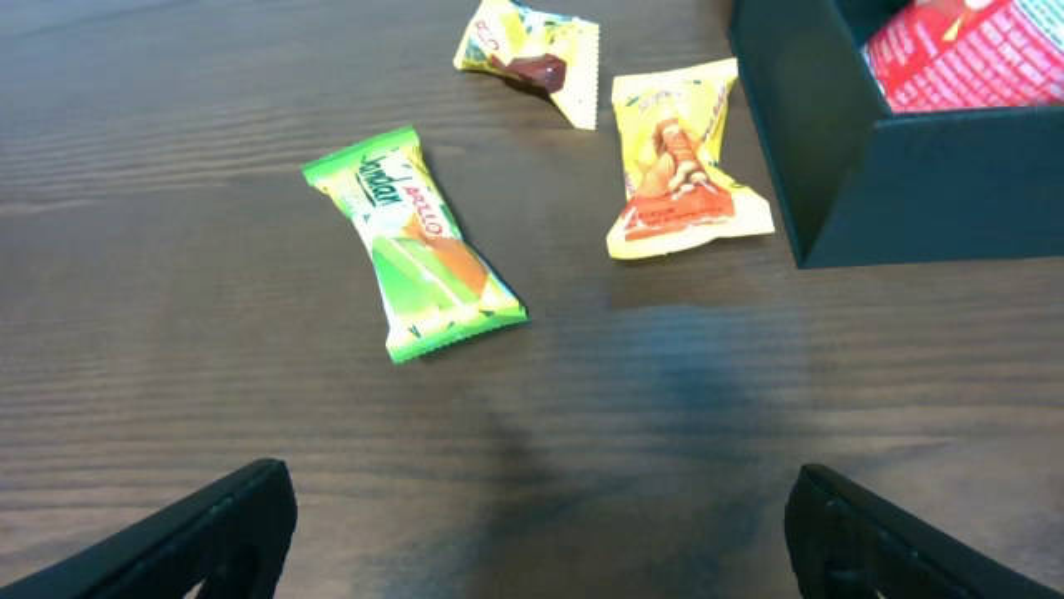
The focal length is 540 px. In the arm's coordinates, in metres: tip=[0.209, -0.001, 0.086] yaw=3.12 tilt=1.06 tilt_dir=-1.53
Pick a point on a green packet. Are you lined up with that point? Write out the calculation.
Green packet: at (449, 300)
Going straight down, the gripper lands at: (566, 574)
Gap right in the picture ≈ -0.042 m
Gap up in the picture ≈ 0.094 m
Picture right, in the arm's axes = (cos(yaw), sin(yaw)) = (cos(3.12), sin(3.12)) = (-1.000, 0.022)
Picture up, in the arm's axes = (-sin(yaw), cos(yaw)) = (-0.022, -1.000)
Move = gap right · picture right + gap up · picture up = -0.042 · (-1.000, 0.022) + 0.094 · (-0.022, -1.000) = (0.040, -0.095) m
Target = tip + move = (0.209, -0.001) + (0.040, -0.095) = (0.249, -0.096) m
Length of the move = √(0.040² + (-0.095)²) = 0.103 m
Lined up (within 0.02 m)? 0.103 ≥ 0.02, so no
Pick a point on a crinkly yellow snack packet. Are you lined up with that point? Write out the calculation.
Crinkly yellow snack packet: at (534, 47)
Going straight down, the gripper lands at: (566, 574)
Gap right in the picture ≈ -0.008 m
Gap up in the picture ≈ 0.250 m
Picture right, in the arm's axes = (cos(yaw), sin(yaw)) = (cos(3.12), sin(3.12)) = (-1.000, 0.022)
Picture up, in the arm's axes = (-sin(yaw), cos(yaw)) = (-0.022, -1.000)
Move = gap right · picture right + gap up · picture up = -0.008 · (-1.000, 0.022) + 0.250 · (-0.022, -1.000) = (0.003, -0.250) m
Target = tip + move = (0.209, -0.001) + (0.003, -0.250) = (0.212, -0.251) m
Length of the move = √(0.003² + (-0.250)²) = 0.250 m
Lined up (within 0.02 m)? 0.250 ≥ 0.02, so no
